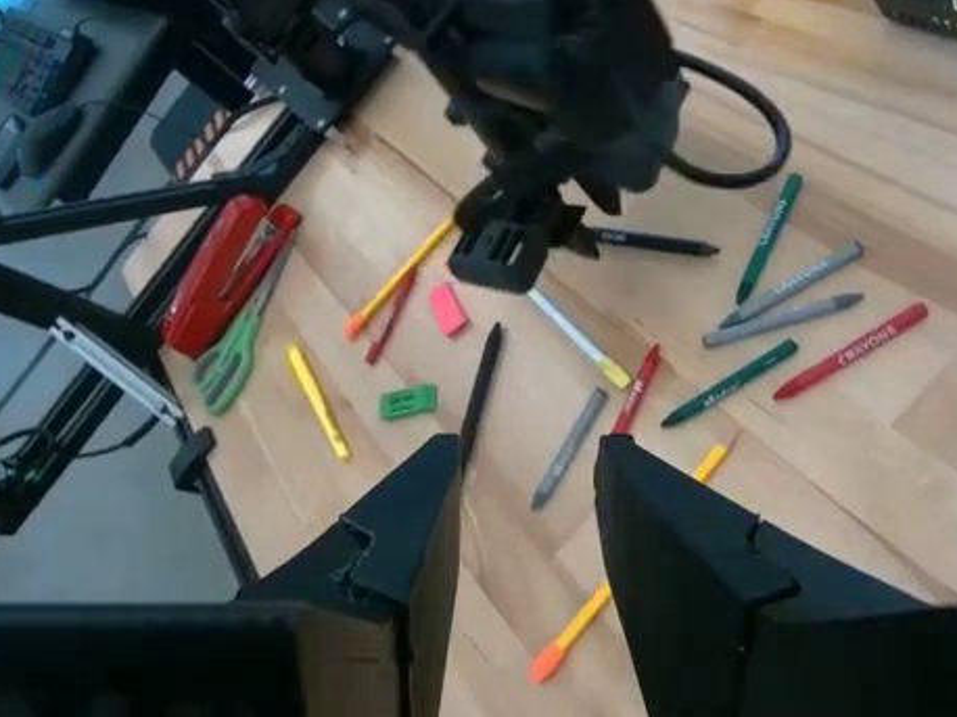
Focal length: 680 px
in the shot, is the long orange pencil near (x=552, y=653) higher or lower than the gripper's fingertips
Lower.

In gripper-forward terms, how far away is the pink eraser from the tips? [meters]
0.403 meters.

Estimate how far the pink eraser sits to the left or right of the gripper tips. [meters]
Left: 0.027 meters.

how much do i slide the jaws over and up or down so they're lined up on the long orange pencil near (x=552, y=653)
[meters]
Right: 0.036 meters, then down: 0.246 meters.

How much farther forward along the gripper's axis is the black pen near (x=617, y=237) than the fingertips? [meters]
0.369 meters.

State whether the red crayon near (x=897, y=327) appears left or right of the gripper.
Right.

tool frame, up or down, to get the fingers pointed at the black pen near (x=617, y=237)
Down.

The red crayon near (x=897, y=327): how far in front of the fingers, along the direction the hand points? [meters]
0.241 meters.

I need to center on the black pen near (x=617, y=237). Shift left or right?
Right.

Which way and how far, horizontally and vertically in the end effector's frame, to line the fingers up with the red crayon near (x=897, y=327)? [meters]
Right: 0.214 meters, then down: 0.059 meters.

